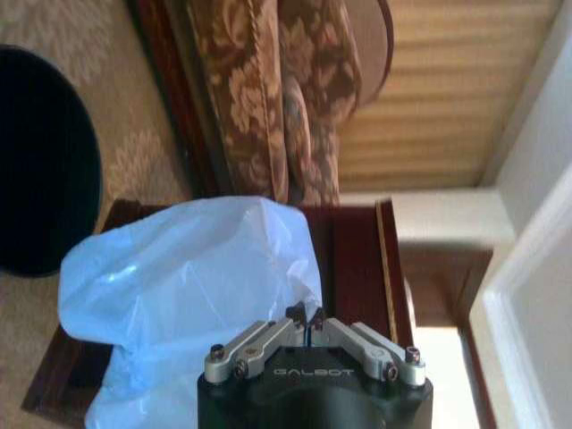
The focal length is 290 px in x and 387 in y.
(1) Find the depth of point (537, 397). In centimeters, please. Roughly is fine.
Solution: 259 cm
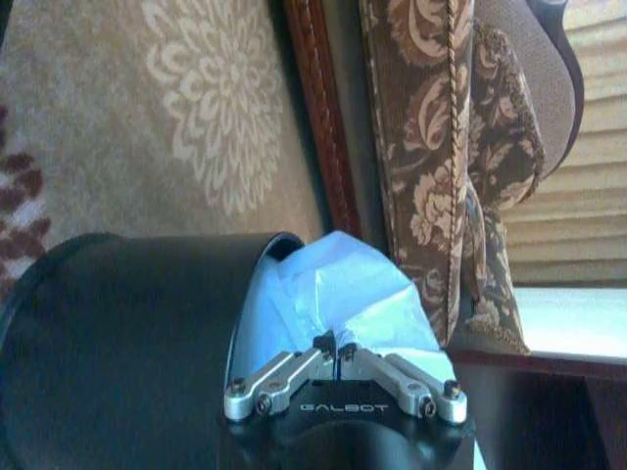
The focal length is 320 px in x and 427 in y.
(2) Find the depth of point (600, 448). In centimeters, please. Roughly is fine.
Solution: 55 cm
